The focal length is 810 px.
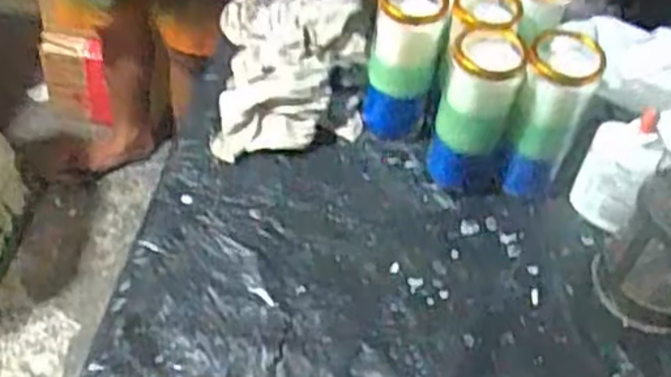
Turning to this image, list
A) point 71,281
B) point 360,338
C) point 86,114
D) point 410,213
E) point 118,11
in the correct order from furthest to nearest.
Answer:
point 86,114
point 71,281
point 118,11
point 410,213
point 360,338

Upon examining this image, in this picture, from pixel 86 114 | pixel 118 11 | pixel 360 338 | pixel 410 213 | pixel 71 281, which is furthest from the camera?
pixel 86 114

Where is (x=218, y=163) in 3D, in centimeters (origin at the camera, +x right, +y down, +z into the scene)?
(-13.3, -2.9, 90.5)

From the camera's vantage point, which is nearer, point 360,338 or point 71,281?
point 360,338

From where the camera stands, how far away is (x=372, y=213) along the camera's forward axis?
88.6 cm

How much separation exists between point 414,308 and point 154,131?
3.631 ft

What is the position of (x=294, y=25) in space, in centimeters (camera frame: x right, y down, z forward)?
(-5.0, -19.3, 93.7)

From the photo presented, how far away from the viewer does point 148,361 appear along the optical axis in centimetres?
73.8

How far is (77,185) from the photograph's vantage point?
1909 mm

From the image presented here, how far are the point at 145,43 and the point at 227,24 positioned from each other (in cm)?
51.8

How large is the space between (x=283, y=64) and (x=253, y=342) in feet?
1.07

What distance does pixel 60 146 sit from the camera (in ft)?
6.35

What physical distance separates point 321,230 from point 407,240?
9.3cm

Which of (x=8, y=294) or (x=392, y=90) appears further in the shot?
(x=8, y=294)

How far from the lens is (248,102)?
902mm

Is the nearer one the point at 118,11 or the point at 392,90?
the point at 392,90

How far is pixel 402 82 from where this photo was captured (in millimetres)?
918

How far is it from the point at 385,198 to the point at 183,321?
0.27 meters

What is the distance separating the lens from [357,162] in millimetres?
930

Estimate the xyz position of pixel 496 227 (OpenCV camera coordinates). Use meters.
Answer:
(0.172, 0.041, 0.887)

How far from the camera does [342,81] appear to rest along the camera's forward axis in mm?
959

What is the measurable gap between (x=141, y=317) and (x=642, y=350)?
0.48 meters

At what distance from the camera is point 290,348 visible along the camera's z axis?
763mm
